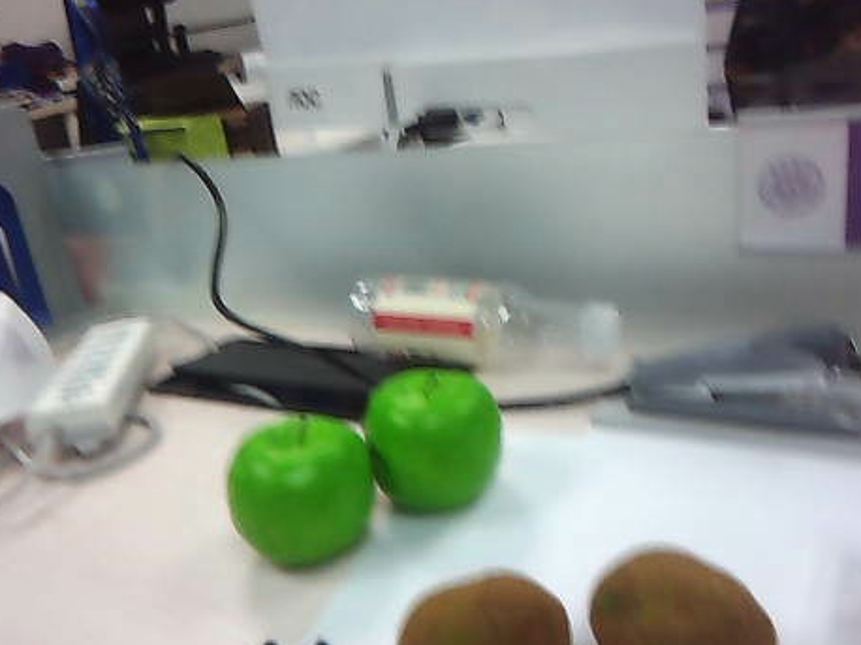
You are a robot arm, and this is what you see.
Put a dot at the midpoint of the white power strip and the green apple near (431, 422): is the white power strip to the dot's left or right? left
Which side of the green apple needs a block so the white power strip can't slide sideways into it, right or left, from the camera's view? left
